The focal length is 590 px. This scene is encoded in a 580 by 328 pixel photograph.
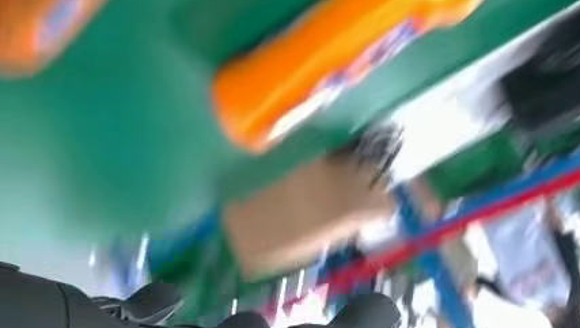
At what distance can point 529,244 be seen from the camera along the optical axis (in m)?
2.88

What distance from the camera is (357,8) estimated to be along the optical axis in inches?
17.59

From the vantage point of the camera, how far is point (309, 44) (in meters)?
0.46

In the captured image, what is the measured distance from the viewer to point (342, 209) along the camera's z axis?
0.88 metres

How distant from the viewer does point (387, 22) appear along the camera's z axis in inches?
17.58
